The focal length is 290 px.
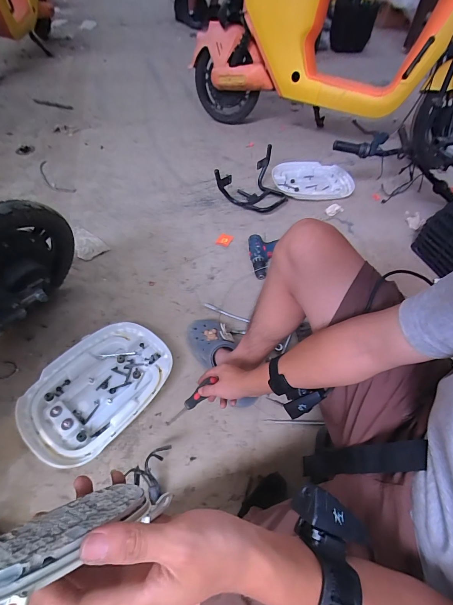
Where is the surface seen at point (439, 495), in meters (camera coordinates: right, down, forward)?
(0.209, 0.189, 0.273)

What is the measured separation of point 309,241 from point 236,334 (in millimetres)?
466

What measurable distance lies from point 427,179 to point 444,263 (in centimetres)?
60.6

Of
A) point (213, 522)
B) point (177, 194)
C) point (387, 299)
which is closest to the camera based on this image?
point (213, 522)

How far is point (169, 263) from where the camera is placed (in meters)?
1.037

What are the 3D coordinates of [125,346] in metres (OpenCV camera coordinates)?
(-0.276, 0.122, 0.803)

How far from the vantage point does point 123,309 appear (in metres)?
0.904

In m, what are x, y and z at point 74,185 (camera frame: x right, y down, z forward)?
(-0.654, -0.499, 1.307)

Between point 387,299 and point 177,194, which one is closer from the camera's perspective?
point 387,299

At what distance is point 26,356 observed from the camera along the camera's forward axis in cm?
80.0

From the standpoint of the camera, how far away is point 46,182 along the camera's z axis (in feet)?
4.279

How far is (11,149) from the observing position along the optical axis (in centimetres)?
147.0

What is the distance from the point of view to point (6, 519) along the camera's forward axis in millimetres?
575

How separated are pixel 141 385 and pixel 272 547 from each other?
0.588 meters

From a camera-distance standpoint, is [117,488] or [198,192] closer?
[117,488]

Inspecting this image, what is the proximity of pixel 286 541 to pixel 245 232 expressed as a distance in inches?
41.17

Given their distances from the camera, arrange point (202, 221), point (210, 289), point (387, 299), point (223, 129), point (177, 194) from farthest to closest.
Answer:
point (223, 129)
point (177, 194)
point (202, 221)
point (210, 289)
point (387, 299)

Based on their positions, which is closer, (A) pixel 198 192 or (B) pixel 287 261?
(B) pixel 287 261

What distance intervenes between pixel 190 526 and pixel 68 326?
80.9 cm

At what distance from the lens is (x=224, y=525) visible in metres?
0.195

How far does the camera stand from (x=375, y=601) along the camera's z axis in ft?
0.709

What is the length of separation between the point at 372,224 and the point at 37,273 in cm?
120.2

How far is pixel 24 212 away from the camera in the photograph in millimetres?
658
